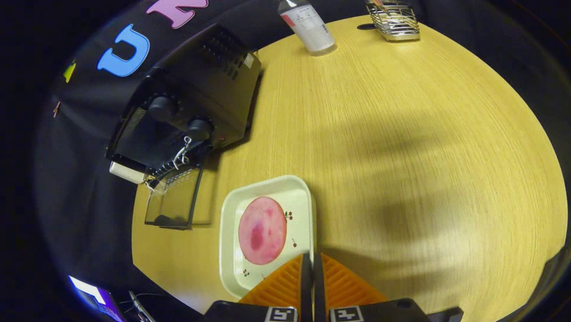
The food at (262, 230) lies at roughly 190 millimetres from the camera.
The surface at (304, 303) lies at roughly 70 millimetres from the camera.
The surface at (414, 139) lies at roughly 165 millimetres from the camera.
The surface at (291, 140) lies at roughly 258 millimetres from the camera.
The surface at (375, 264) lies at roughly 133 millimetres from the camera.
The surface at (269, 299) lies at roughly 75 millimetres from the camera.
